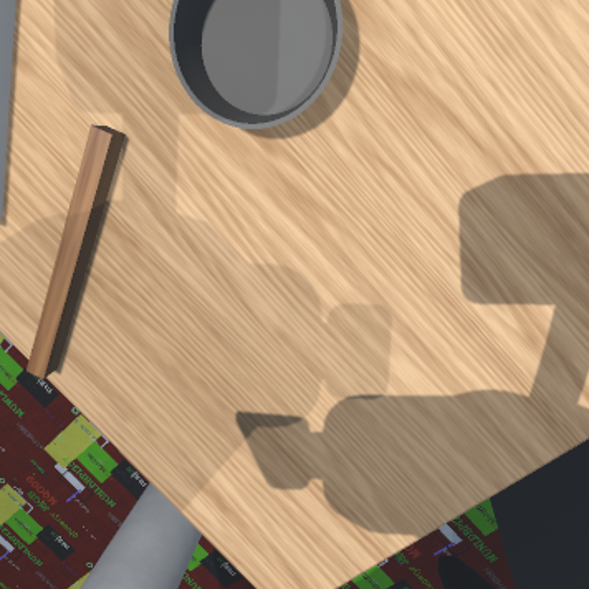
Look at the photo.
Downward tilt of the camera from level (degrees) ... 74
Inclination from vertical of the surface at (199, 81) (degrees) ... 9
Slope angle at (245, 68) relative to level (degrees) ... 0
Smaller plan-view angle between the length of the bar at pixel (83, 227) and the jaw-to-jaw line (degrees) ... 67
